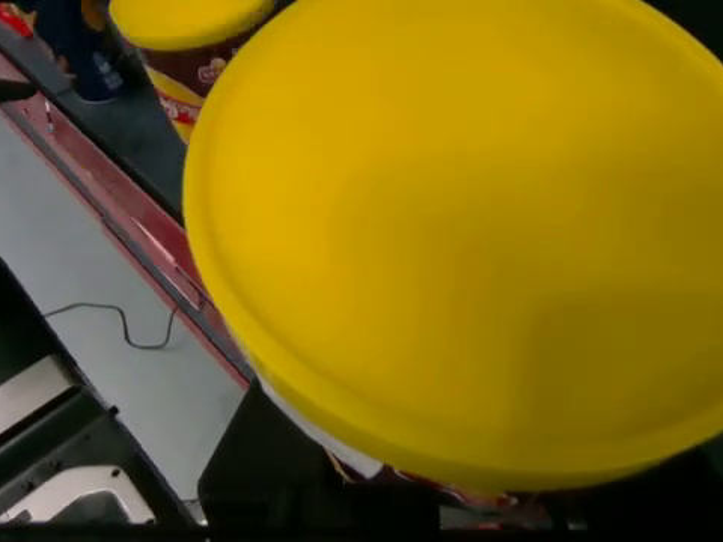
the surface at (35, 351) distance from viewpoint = 0.510 metres
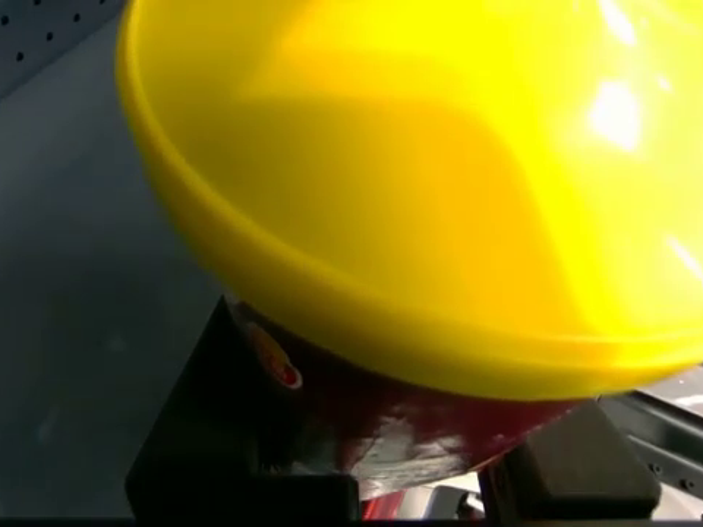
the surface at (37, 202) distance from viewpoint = 0.252 metres
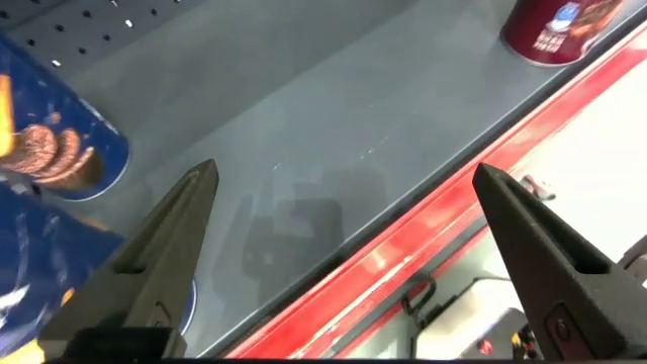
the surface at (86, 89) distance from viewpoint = 0.295 metres
